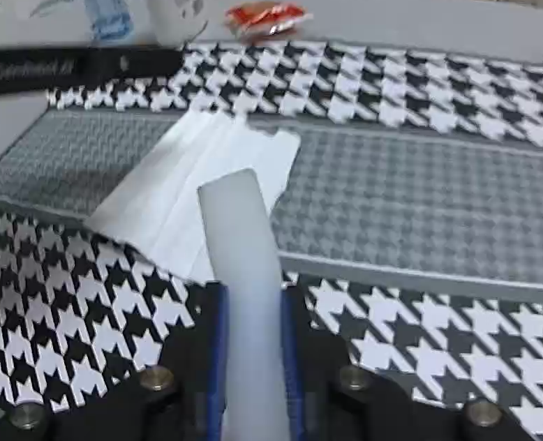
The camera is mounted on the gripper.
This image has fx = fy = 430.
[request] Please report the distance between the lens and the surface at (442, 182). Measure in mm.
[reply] 236
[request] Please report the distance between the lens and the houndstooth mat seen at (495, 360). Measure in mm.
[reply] 163
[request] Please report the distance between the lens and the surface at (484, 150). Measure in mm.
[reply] 250
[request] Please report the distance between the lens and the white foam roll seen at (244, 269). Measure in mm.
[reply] 125
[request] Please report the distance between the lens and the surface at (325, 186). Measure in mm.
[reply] 245
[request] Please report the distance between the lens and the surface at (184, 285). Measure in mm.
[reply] 210
